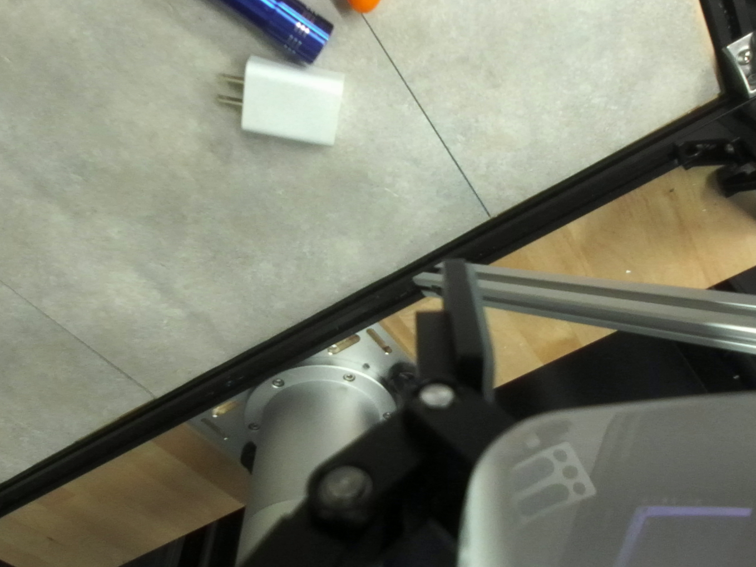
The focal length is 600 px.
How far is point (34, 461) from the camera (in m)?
0.506
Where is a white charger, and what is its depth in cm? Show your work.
Position in the image: (288, 102)
Endpoints: (242, 92), (339, 109)
Size in the image = √((339 − 242)² + (109 − 92)²) = 98 px
Actual size ≈ 5.1 cm
Depth = focal length × actual size ÷ size in the image = 600 × 5.1 ÷ 98 = 31.2 cm
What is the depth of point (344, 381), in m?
0.477
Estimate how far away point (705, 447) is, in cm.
7.6
